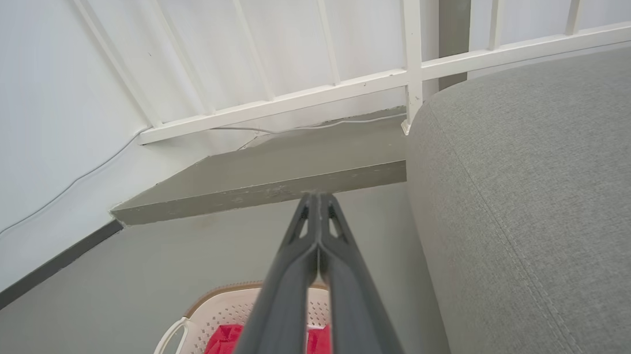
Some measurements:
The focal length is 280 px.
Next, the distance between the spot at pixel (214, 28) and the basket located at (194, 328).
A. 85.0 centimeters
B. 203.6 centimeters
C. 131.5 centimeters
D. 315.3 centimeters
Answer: A.
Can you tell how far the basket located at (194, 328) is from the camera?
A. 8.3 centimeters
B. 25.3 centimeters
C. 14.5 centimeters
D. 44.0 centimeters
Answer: D.
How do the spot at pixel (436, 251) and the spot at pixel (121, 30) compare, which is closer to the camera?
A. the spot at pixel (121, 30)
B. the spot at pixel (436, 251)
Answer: B.
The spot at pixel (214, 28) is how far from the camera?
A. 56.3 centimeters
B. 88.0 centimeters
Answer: B.
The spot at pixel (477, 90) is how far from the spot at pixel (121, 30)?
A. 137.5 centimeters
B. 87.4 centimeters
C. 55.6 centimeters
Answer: B.
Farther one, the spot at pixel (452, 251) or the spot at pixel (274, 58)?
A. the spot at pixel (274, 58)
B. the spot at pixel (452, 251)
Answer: A.
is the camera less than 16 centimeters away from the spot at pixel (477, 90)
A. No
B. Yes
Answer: A.
